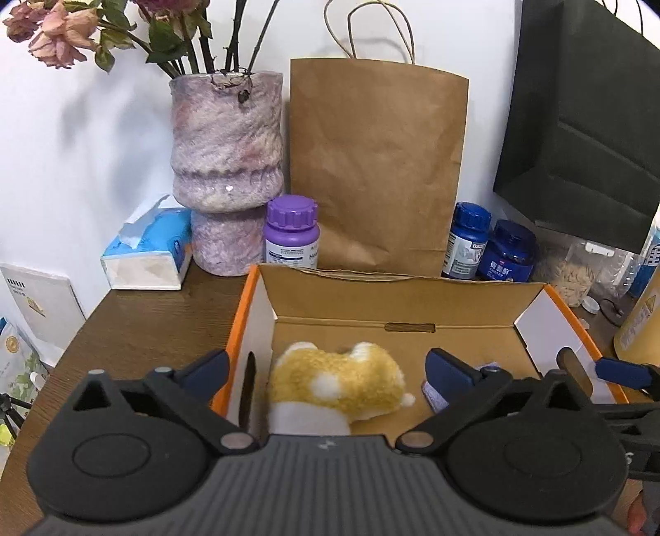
**Question:** Which one is more distant from the lens: pixel [509, 405] or pixel [181, 464]?
**Answer:** pixel [509, 405]

**Question:** Which one is more distant from the lens: pixel [228, 55] or pixel [427, 96]?
**Answer:** pixel [427, 96]

**Question:** Which one is more distant from the lens: pixel [320, 318] or pixel [157, 386]?
**Answer:** pixel [320, 318]

**Question:** 42 centimetres: is pixel [315, 328] farther than that from the camera?
**Answer:** no

**Question:** What distance separates pixel [181, 464] from pixel [228, 55]?
**Answer:** 30.5 centimetres

